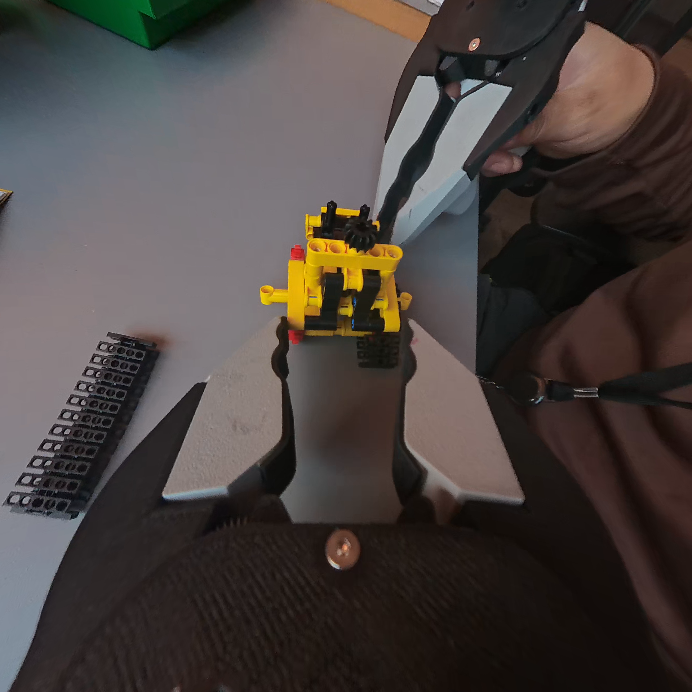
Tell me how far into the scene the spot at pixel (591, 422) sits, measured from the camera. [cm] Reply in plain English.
The z-distance from the camera to the spot at pixel (591, 422) is 22.3 cm.

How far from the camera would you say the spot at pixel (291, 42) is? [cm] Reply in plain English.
Relative to the camera, the spot at pixel (291, 42) sits at a depth of 29.6 cm.

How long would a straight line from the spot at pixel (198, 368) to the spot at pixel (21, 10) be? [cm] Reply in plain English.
The straight-line distance between the spot at pixel (198, 368) and the spot at pixel (21, 10) is 33.0 cm.

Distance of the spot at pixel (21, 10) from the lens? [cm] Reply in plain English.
The spot at pixel (21, 10) appears at a camera distance of 22.5 cm.

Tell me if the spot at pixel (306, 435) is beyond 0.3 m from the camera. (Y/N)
N

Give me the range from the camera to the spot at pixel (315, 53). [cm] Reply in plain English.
In camera coordinates, the spot at pixel (315, 53) has a depth of 29.9 cm.

